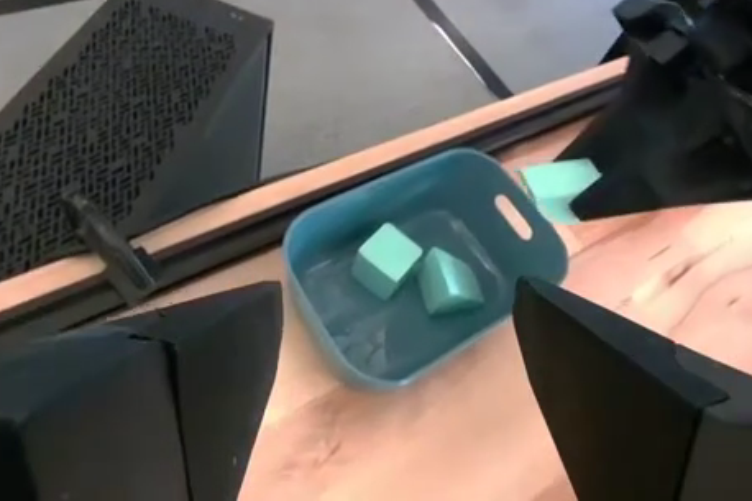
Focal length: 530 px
Query: What's the camera depth reading for the teal tray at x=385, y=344? Report lengths in mm. A rough figure will do. Tell me briefly.
Result: Looks like 323 mm.
Query: To aim straight at the teal tray, how far up or down in the end effector's frame should the gripper travel? Report lengths in mm. A rough figure will do. Tell me briefly.
Result: Just 131 mm down.
